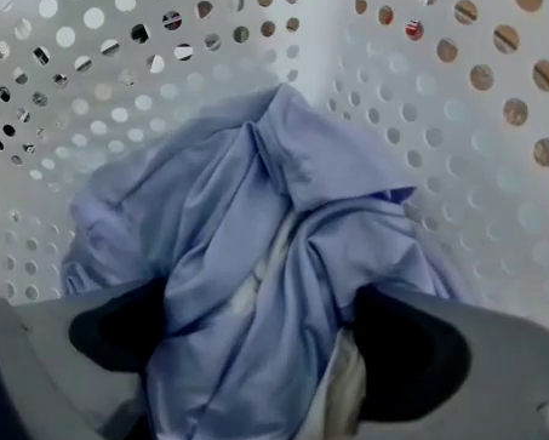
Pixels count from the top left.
**please estimate depth for pixel 228,194
Give it in inches. Just the number.**
3.1

**What's the distance from my viewpoint to pixel 261,160 in inches? Just the number.**
3.3

**Could you estimate how far pixel 207,220 is from the camera in inches? Just the number.**
3.1

**Find the depth of pixel 205,300. Give it in inches. Just the number.**
2.7

